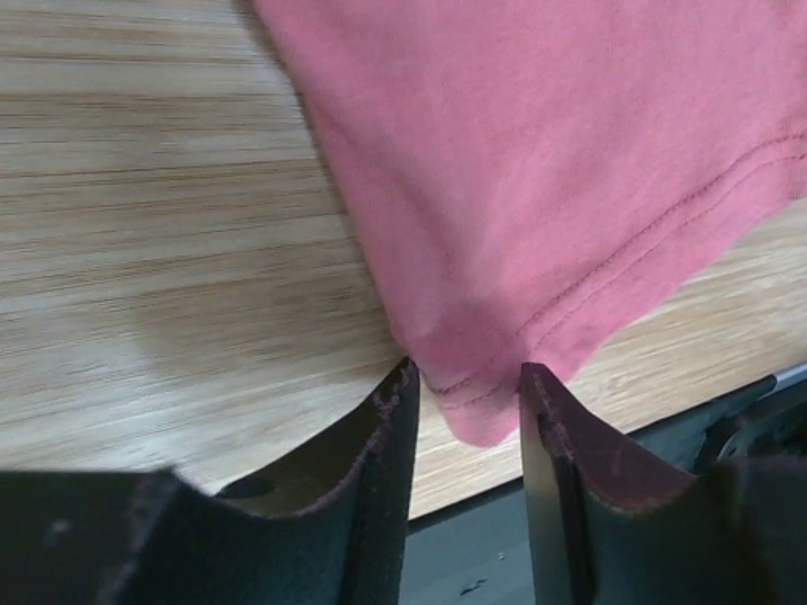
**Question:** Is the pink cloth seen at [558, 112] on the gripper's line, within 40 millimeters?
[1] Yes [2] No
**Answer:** 2

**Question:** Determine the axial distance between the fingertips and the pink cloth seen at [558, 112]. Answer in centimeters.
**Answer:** 2.9 centimeters

